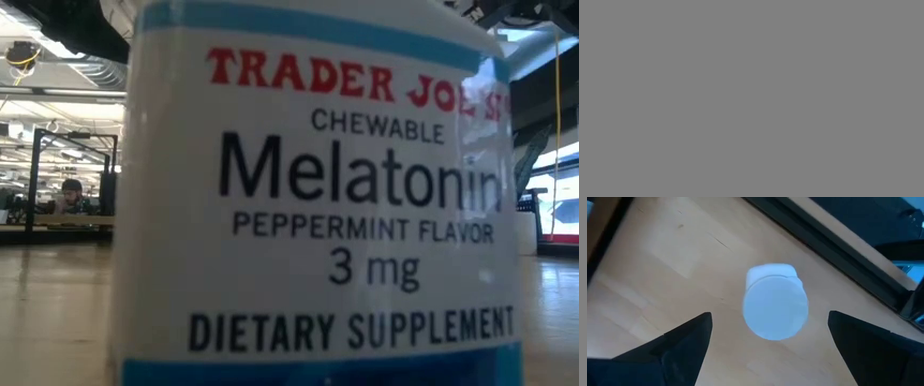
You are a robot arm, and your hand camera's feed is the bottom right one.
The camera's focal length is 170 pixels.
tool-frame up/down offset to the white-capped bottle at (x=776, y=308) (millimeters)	13 up
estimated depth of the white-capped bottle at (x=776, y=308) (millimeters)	95
